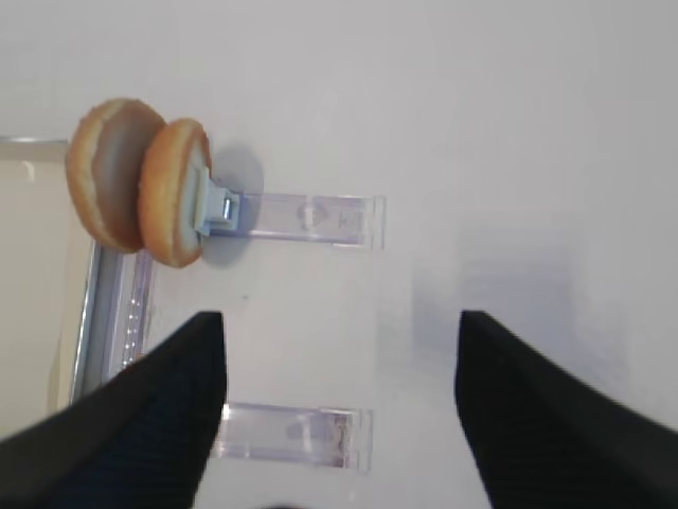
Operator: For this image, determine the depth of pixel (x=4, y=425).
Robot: approx. 0.370 meters
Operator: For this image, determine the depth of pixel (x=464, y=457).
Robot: approx. 0.352 meters
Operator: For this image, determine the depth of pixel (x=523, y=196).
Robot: approx. 0.372 meters
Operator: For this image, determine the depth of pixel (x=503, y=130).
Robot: approx. 0.379 meters
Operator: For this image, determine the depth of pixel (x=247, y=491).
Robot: approx. 0.358 meters
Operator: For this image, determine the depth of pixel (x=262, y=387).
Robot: approx. 0.365 meters
